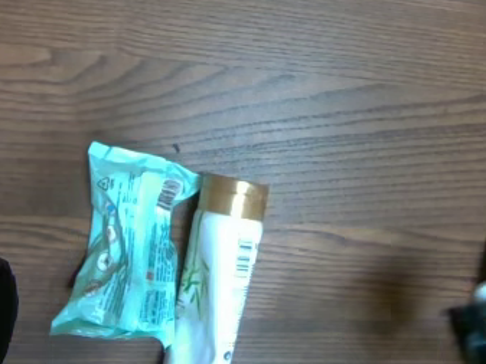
* **the teal packet near [131, 225] left/right of gripper:** left
* **the teal packet near [131, 225] offset from the fingertips along pointing direction:** 17.8 cm
